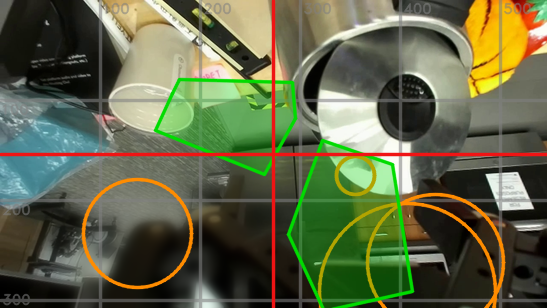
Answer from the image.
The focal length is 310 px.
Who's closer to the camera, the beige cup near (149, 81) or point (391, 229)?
The beige cup near (149, 81)
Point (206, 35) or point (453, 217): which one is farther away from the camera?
Point (206, 35)
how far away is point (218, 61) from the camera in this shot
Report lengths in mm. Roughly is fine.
480 millimeters
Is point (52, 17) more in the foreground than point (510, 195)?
Yep
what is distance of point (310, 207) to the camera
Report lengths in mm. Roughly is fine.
2496 millimeters
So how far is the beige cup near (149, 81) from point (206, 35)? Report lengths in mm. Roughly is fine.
114 millimeters
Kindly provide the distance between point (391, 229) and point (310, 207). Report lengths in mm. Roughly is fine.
628 millimeters
